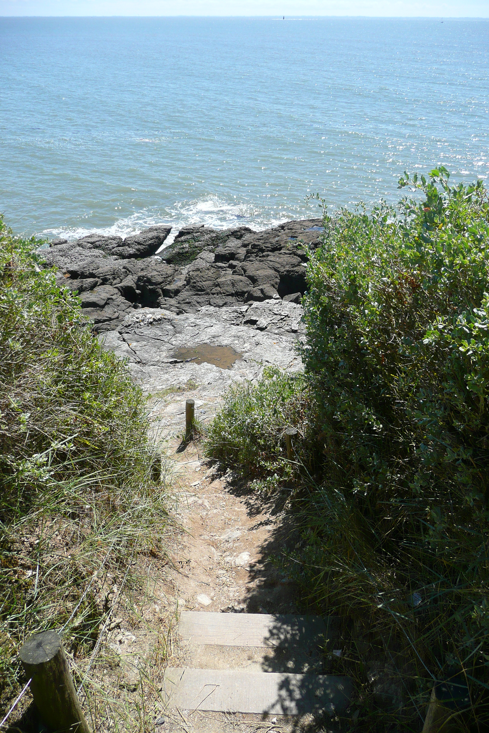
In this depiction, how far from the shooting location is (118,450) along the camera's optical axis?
4125mm

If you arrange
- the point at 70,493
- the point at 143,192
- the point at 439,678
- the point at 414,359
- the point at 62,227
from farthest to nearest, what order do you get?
1. the point at 143,192
2. the point at 62,227
3. the point at 70,493
4. the point at 414,359
5. the point at 439,678

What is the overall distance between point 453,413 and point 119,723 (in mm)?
2298

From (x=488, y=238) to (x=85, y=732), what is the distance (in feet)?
9.95

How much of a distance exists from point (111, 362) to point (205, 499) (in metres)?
1.80

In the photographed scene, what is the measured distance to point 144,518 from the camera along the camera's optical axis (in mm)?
3816

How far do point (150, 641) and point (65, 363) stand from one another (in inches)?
83.2

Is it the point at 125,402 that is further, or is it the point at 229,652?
the point at 125,402

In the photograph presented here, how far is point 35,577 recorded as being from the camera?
2.83 metres

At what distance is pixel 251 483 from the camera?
5.24m

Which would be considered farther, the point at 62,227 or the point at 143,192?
the point at 143,192

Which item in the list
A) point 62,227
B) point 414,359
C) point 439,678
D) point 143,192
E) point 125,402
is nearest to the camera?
point 439,678

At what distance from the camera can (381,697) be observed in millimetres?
2658

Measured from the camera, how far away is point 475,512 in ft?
7.22

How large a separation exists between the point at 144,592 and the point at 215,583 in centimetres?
88

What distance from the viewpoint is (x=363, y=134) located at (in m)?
33.7

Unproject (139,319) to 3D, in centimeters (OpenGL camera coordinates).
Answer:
(-246, 110, -1184)

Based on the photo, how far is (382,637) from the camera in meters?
2.75

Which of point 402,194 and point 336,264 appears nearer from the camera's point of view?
point 336,264

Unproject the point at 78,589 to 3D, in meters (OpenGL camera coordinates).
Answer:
(-0.98, -1.32, -2.97)

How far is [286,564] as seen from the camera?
3908 mm

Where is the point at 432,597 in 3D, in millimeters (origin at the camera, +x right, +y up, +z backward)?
(907, -1120, -2439)

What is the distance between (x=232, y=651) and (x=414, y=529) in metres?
1.43
